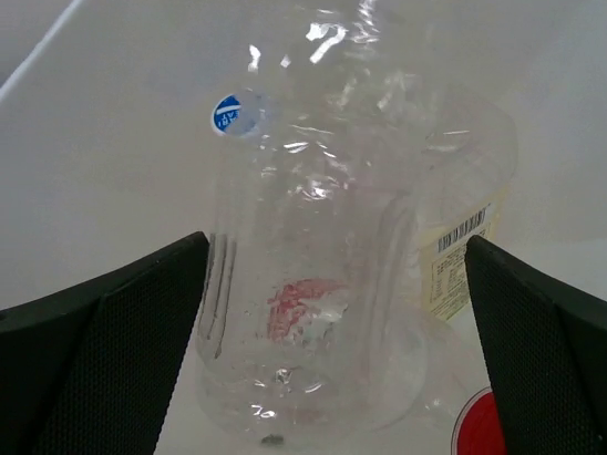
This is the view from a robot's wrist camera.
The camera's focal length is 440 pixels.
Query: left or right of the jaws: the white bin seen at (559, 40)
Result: Right
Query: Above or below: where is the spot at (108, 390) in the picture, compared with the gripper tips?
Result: Below
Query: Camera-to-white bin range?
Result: Approx. 15.5 cm
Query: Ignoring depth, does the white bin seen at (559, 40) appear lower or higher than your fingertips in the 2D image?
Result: Higher
